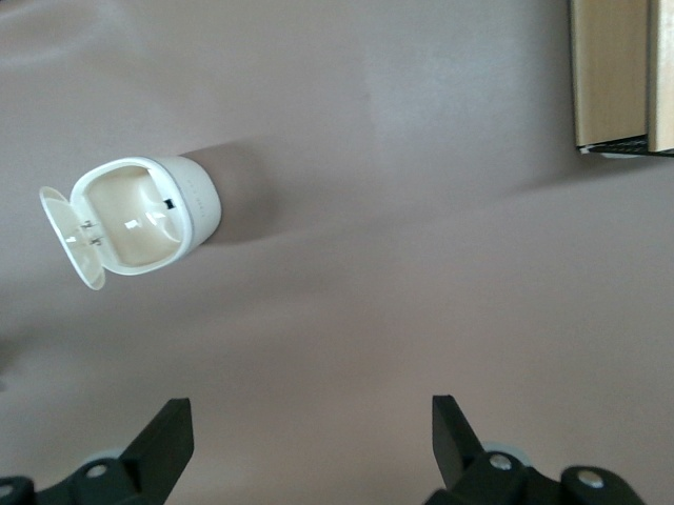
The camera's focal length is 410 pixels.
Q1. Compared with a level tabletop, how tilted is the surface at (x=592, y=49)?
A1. roughly 24°

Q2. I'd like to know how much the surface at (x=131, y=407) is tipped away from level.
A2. roughly 0°

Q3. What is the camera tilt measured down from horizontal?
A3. roughly 74°

